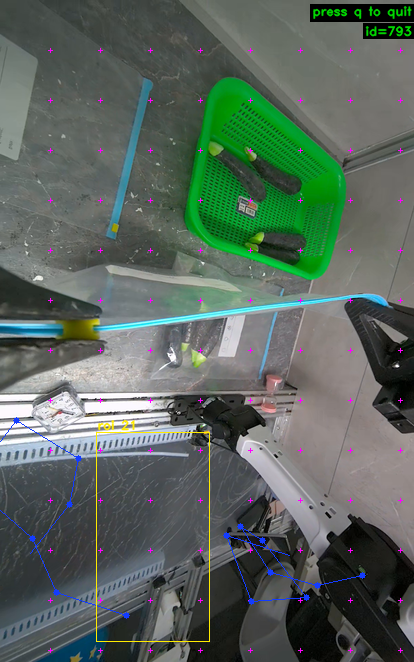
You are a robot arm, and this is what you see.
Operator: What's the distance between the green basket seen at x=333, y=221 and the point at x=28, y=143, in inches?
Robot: 22.9
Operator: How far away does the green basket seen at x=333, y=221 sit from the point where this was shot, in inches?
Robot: 22.7
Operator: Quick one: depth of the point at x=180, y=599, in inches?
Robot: 26.3
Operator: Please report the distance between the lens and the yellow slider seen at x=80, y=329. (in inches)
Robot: 3.3
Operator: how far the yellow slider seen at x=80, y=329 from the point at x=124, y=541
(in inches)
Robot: 27.0
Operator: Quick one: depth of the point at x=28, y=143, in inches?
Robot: 13.0
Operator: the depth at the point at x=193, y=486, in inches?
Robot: 24.2
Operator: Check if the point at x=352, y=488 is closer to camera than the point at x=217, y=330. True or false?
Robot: False
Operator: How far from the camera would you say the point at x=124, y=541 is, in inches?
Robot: 21.1
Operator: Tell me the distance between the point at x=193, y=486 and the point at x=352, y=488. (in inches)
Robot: 15.9
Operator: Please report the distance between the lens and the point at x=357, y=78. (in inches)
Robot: 19.5
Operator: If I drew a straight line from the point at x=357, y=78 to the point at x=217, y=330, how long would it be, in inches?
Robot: 24.1
